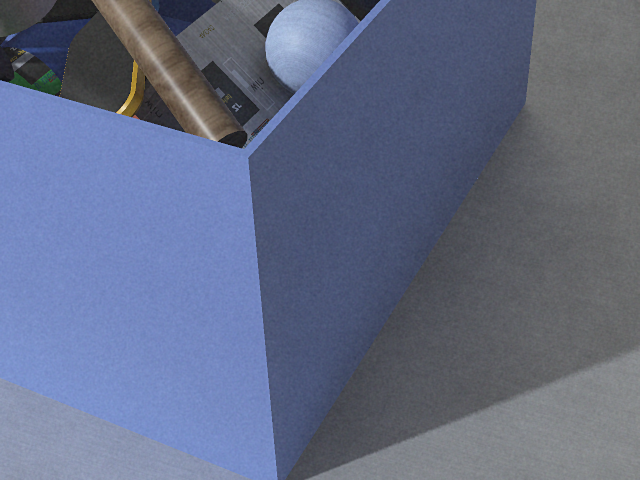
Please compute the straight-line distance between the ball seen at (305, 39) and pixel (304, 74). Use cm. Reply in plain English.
The distance from the ball seen at (305, 39) to pixel (304, 74) is 1.9 centimetres.
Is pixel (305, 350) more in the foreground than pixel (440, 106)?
Yes
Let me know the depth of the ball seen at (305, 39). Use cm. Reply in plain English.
Relative to the camera, the ball seen at (305, 39) sits at a depth of 60.7 centimetres.
